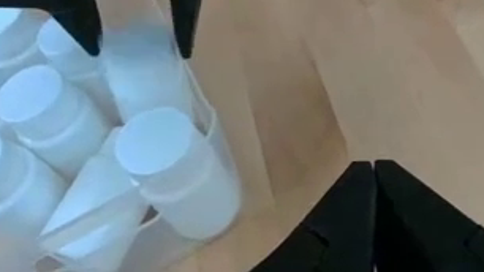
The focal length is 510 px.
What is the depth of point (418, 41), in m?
0.335
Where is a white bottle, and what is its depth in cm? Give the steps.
Pixel: (54, 117)
Endpoints: (7, 82), (95, 151)
Span in pixels = sqrt((95 - 7)^2 + (151 - 82)^2) = 112 px
Real span ≈ 5.7 cm
Distance = focal length * real span / span in pixels = 510 * 5.7 / 112 = 26.0 cm
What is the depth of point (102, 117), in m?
0.291
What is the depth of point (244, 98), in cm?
33.0
